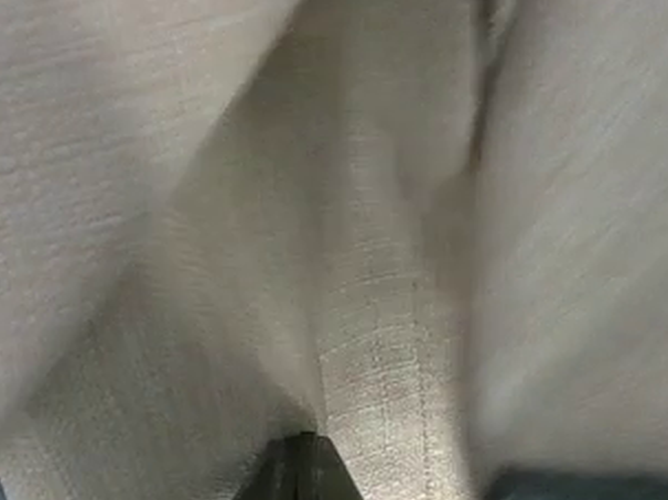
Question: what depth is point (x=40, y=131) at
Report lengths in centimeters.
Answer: 10 centimeters

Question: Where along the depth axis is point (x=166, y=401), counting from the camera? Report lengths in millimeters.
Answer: 122 millimeters

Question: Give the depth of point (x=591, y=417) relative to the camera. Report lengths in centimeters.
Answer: 12 centimeters

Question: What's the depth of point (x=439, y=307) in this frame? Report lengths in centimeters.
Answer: 14 centimeters

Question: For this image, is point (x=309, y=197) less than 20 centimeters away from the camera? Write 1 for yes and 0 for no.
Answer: 1

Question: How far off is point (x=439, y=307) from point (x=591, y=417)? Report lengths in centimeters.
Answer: 3 centimeters

